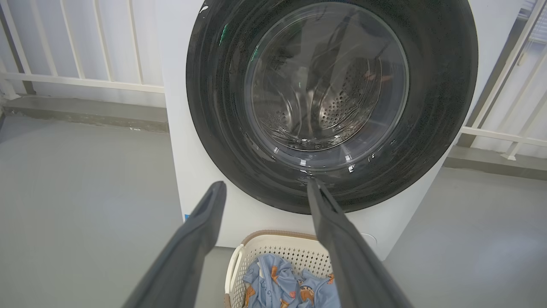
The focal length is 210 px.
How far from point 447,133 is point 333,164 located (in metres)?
0.205

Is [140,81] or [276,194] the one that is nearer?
[276,194]

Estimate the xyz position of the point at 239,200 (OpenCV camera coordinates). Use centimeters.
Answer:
(-7.3, 12.4, 49.6)

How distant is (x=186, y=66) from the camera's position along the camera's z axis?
340mm

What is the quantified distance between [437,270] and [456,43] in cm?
63.6

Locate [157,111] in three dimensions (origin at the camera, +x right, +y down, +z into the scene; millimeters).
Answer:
(-676, -211, 1270)

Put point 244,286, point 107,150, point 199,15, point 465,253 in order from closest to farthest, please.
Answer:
point 199,15, point 244,286, point 465,253, point 107,150

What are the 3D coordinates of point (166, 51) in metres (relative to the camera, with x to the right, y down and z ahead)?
(-0.173, -0.158, 0.352)

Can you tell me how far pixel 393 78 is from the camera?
358 millimetres

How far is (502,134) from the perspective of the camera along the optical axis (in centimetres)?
116.0

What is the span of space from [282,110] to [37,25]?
1.505 meters

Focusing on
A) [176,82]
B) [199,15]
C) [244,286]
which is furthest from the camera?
[244,286]

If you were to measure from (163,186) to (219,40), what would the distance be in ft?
2.203

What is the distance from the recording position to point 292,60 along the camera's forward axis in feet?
1.237

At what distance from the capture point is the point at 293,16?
1.071 feet

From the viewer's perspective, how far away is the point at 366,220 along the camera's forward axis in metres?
0.518

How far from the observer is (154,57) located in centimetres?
110.6

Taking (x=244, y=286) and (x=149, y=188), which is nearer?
(x=244, y=286)

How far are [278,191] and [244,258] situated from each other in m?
0.176

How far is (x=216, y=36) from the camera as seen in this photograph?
0.319 meters

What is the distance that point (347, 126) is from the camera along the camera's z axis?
1.445 ft

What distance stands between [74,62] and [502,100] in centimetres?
236.4

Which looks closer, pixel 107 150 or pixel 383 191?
pixel 383 191
